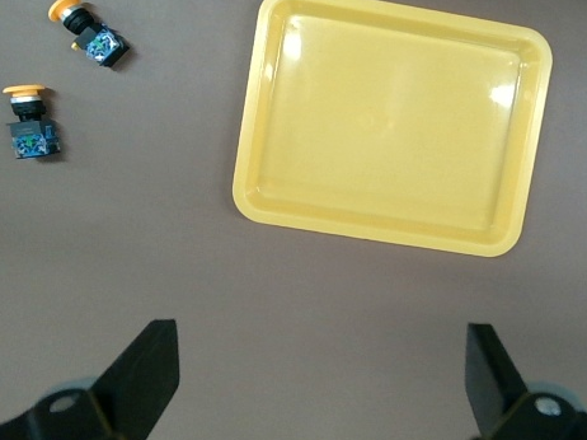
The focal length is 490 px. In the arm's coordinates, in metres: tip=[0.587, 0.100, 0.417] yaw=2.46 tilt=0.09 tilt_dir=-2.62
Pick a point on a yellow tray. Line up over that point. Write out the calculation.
Yellow tray: pixel (394, 115)
Spot straight below the gripper: (335, 193)
Offset right in the picture ≈ 0.071 m
Offset up in the picture ≈ 0.091 m
Picture right, in the arm's axes = (cos(yaw), sin(yaw)) = (cos(2.46), sin(2.46)) = (-0.777, 0.630)
Picture up, in the arm's axes = (-sin(yaw), cos(yaw)) = (-0.630, -0.777)
Move = offset right × picture right + offset up × picture up = 0.071 × (-0.777, 0.630) + 0.091 × (-0.630, -0.777) = (-0.112, -0.026) m
New position = tip + move = (0.587, 0.100) + (-0.112, -0.026) = (0.475, 0.074) m
Distance to move = √((-0.112)² + (-0.026)²) = 0.115 m
Lined up already (within 0.02 m)? 0.115 ≥ 0.02, so no
